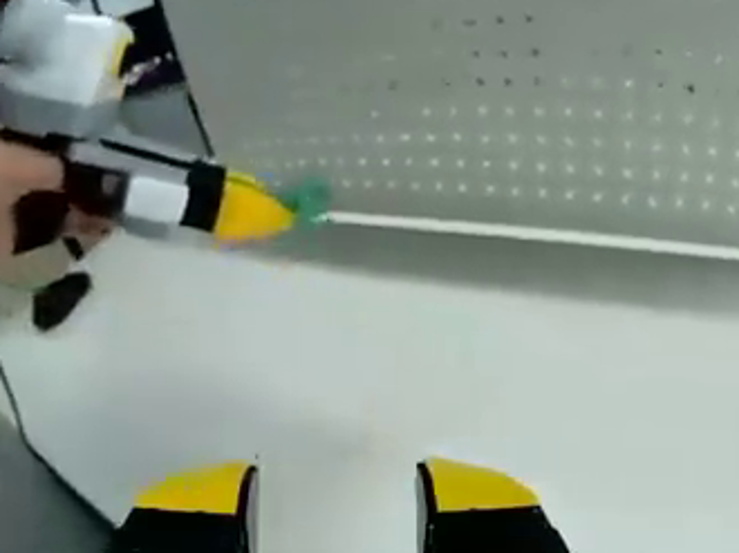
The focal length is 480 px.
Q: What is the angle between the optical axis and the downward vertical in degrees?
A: around 54°
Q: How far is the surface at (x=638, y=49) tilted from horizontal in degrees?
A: around 90°
